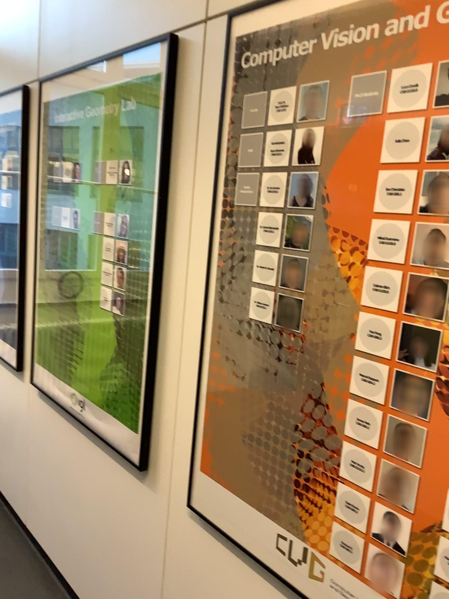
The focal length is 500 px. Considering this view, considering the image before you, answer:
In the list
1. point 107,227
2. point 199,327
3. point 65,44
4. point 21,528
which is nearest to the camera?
point 199,327

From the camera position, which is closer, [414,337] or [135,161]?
[414,337]

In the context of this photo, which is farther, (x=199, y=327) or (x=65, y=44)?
(x=65, y=44)

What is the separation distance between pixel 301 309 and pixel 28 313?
5.26 feet

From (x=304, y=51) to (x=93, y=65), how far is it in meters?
1.04

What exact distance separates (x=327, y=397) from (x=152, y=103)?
3.28 feet

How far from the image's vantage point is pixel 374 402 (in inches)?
37.0

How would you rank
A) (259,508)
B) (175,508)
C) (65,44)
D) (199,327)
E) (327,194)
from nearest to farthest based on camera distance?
(327,194), (259,508), (199,327), (175,508), (65,44)

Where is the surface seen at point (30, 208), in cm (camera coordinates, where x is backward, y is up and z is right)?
(-219, 37, -85)

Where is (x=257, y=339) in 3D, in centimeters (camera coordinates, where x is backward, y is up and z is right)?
(-117, -11, 8)

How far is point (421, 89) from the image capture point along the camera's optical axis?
2.78 ft

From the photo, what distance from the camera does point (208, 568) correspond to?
1402mm

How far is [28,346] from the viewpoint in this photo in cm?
232

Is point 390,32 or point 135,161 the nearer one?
point 390,32

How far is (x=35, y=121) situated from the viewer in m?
2.19

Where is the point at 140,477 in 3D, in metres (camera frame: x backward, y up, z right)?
(-1.65, -0.61, -0.28)

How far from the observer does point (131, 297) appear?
1.63 metres

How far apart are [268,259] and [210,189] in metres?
0.31

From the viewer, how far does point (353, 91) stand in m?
0.95

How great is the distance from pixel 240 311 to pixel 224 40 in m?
0.69

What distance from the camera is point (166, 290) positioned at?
1488 mm

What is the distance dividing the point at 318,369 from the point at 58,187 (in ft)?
4.73

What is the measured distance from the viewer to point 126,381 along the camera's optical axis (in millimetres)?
1646
